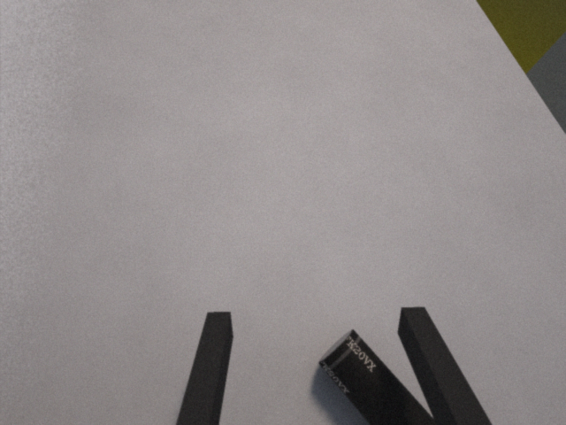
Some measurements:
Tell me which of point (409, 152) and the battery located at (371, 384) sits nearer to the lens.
The battery located at (371, 384).
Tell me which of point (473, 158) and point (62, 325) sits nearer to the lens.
Point (62, 325).
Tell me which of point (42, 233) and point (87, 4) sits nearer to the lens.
Point (42, 233).
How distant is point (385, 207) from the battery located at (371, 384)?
9 cm.
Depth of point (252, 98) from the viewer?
20 cm.
